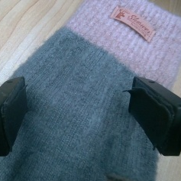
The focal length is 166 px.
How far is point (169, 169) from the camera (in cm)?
11.5
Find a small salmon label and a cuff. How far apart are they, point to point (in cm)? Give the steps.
Small salmon label: pixel (132, 22), depth ≈ 10.9 cm
Cuff: pixel (131, 42), depth ≈ 10.9 cm
Gap across the image ≈ 1.4 cm
Depth gap = 10.9 - 10.9 = 0.0 cm
Straight-line distance = √(gap across the image² + depth gap²) = √(1.4² + 0.0²) = 1.4 cm
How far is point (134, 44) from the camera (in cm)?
10.9
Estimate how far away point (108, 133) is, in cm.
9.3
